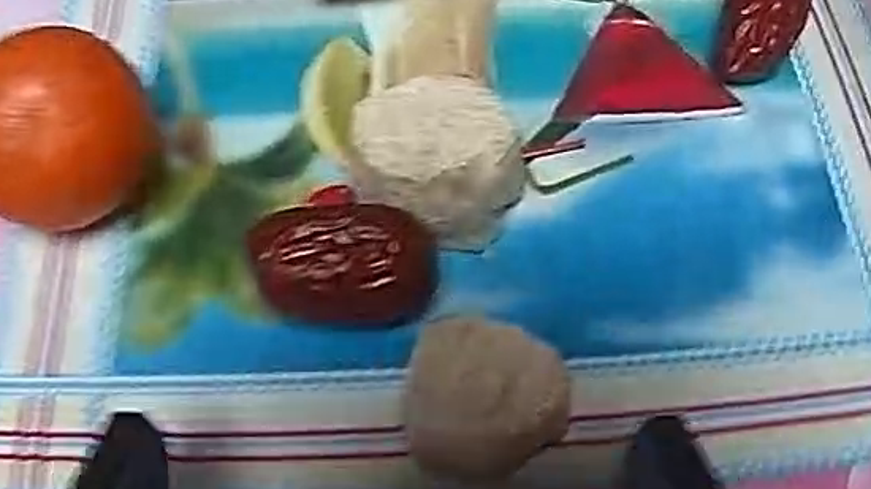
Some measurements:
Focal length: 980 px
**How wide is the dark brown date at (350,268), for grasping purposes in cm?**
1.8

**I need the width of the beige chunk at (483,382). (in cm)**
2.2

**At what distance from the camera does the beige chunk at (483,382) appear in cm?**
12.9

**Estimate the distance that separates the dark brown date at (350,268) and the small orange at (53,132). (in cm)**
5.0

